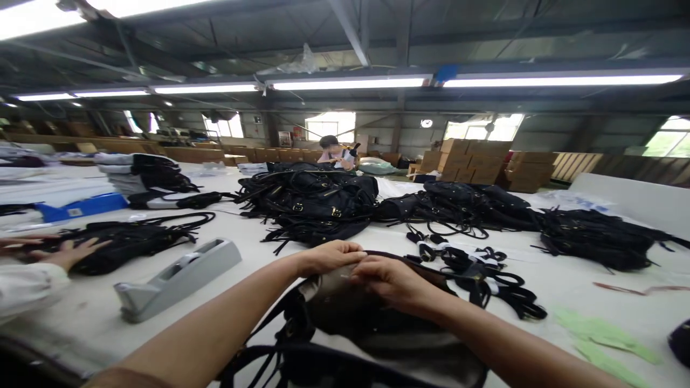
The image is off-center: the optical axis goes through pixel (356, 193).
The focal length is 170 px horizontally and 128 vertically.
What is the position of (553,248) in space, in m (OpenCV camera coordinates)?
(0.780, 0.289, 0.670)

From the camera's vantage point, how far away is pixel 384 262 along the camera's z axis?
24.6 centimetres

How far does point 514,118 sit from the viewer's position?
7.461 metres

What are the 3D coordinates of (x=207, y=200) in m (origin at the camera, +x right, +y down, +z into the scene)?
(-0.827, 0.046, 0.930)

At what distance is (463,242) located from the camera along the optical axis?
0.684 metres

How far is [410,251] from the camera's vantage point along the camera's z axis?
0.590 meters

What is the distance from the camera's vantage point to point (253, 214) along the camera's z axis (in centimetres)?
80.0

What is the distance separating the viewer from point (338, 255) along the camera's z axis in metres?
0.273

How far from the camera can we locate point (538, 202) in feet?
4.147

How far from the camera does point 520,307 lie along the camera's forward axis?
399mm

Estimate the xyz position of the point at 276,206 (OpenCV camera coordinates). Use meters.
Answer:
(-0.333, 0.069, 0.701)

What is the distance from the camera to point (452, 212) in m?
0.883
